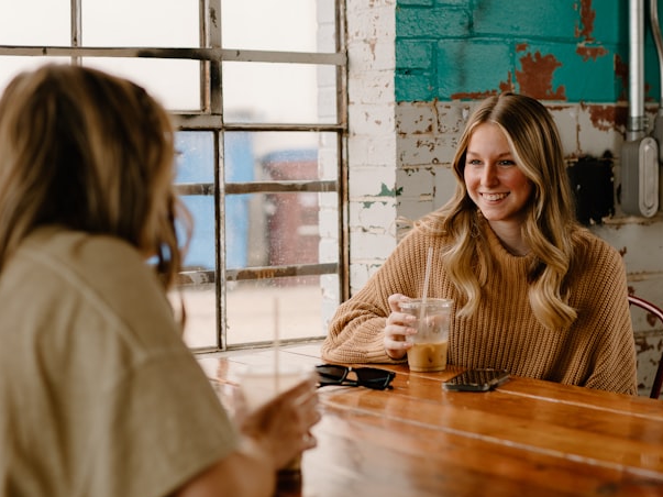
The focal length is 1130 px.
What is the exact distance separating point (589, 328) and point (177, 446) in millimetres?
1462

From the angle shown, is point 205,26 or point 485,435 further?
point 205,26

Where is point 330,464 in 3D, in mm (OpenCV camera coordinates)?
(-1, 318, 1681)

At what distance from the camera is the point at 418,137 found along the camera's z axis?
10.1 ft

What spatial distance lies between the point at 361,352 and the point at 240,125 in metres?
0.90

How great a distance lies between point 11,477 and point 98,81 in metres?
0.48

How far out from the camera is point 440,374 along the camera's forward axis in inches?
92.2

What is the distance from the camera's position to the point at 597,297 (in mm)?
2537

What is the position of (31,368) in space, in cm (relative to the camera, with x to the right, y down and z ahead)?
(-34, 14, 129)

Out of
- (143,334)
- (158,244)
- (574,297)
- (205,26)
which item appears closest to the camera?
(143,334)

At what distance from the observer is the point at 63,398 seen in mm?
1301

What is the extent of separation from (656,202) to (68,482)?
2.48 meters

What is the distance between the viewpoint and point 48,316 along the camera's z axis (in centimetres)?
130

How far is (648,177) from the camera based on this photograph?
3353mm

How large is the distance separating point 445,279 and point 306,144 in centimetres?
77

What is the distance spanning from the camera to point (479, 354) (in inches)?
101

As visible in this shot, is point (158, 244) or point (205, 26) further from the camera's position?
point (205, 26)

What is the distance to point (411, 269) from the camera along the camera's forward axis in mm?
2699

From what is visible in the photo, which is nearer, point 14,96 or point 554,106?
point 14,96

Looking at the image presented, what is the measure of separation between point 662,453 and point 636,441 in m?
0.08

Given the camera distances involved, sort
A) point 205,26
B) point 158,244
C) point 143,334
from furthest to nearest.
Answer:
point 205,26, point 158,244, point 143,334

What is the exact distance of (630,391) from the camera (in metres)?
2.56

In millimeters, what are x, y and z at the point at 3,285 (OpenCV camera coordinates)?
(-383, 43, 1336)
